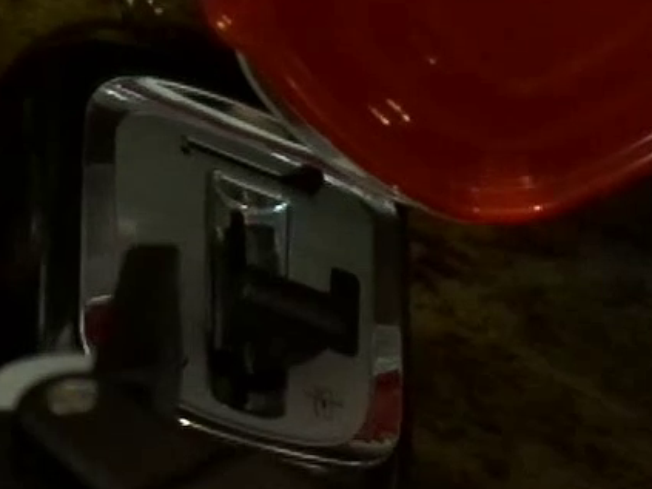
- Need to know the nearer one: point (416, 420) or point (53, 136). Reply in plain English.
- Going with point (53, 136).
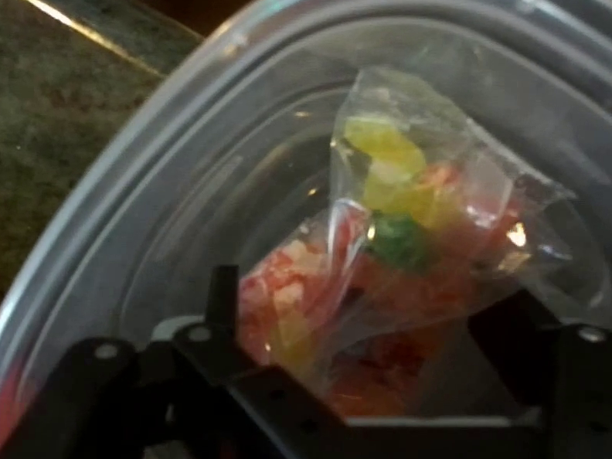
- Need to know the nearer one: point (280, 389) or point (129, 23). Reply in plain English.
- Going with point (280, 389).
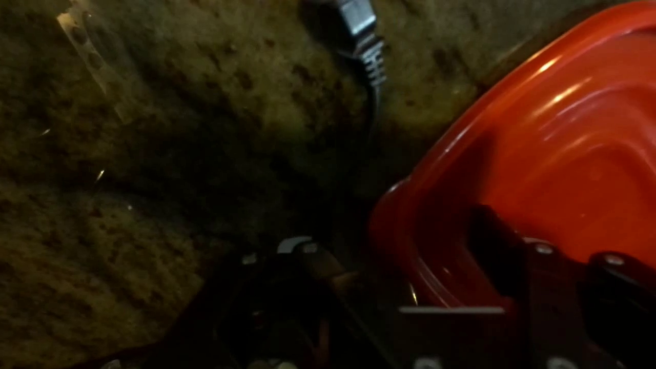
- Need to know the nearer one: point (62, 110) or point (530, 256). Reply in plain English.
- Going with point (530, 256).
